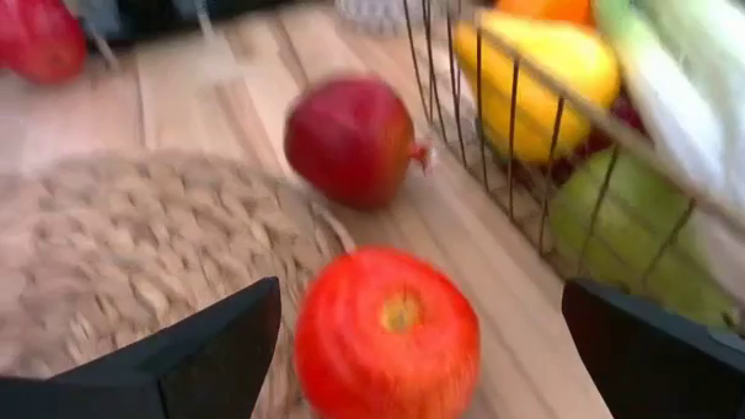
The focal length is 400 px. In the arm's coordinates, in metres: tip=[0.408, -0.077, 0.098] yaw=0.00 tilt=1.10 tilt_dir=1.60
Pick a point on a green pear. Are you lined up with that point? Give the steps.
Green pear: pixel (621, 234)
Spot straight below the gripper: (427, 345)
Offset right in the image ~ 0.091 m
Offset up in the image ~ 0.058 m
Image right, in the arm's axes = (cos(yaw), sin(yaw)) = (cos(0.00), sin(0.00)) = (1.000, 0.000)
Image up, in the arm's axes = (-sin(yaw), cos(yaw)) = (0.000, 1.000)
Move = offset right * image right + offset up * image up = 0.091 * (1.000, 0.000) + 0.058 * (0.000, 1.000) = (0.091, 0.058) m
Goal = tip + move = (0.408, -0.077) + (0.091, 0.058) = (0.499, -0.019) m
Distance to move = sqrt(0.091**2 + 0.058**2) = 0.108 m
Lined up (within 0.02 m)? 0.108 >= 0.02, so no
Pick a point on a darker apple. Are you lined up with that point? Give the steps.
Darker apple: pixel (350, 138)
Spot straight below the gripper: (427, 345)
Offset right in the image ~ -0.035 m
Offset up in the image ~ 0.121 m
Image right, in the arm's axes = (cos(yaw), sin(yaw)) = (cos(0.00), sin(0.00)) = (1.000, 0.000)
Image up, in the arm's axes = (-sin(yaw), cos(yaw)) = (0.000, 1.000)
Move = offset right * image right + offset up * image up = -0.035 * (1.000, 0.000) + 0.121 * (0.000, 1.000) = (-0.035, 0.121) m
Goal = tip + move = (0.408, -0.077) + (-0.035, 0.121) = (0.373, 0.044) m
Distance to move = sqrt((-0.035)**2 + 0.121**2) = 0.126 m
Lined up (within 0.02 m)? 0.126 >= 0.02, so no
